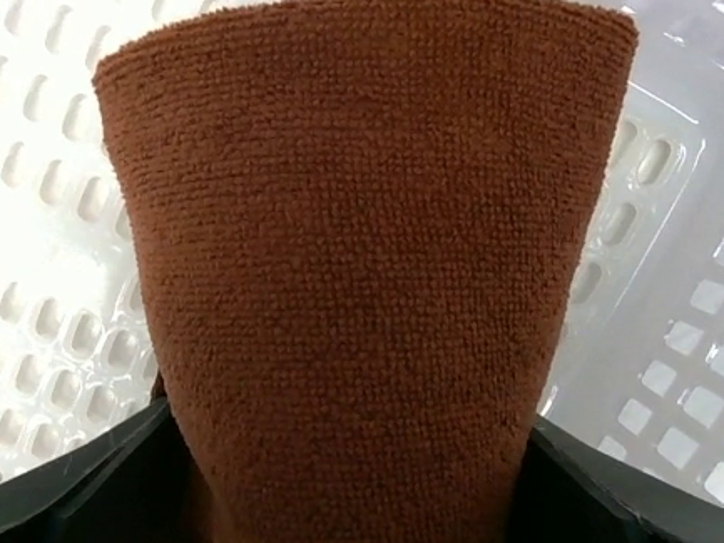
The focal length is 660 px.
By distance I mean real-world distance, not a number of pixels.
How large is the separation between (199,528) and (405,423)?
64mm

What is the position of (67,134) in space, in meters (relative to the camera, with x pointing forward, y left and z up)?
(0.147, 0.066, 0.030)

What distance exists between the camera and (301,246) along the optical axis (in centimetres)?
8.6

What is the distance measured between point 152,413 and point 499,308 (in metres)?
0.072

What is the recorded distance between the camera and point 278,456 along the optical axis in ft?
0.298

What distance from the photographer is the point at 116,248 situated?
153 mm

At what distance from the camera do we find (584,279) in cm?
16.2

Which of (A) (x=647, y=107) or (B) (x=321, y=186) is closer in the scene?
(B) (x=321, y=186)

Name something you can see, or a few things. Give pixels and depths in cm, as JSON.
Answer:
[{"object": "rust-brown towel", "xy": [355, 340], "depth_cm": 8.8}]

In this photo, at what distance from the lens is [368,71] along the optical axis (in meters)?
0.083

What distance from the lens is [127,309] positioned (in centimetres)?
15.5

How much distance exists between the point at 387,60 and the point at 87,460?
0.072 metres

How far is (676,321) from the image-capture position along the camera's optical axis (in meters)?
0.161

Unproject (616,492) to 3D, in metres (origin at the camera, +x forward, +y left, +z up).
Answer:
(0.089, -0.035, -0.030)

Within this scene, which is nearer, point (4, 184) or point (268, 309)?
point (268, 309)

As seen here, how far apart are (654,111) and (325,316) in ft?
0.345

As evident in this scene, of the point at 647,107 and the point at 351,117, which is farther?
the point at 647,107

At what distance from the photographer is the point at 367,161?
0.085 meters
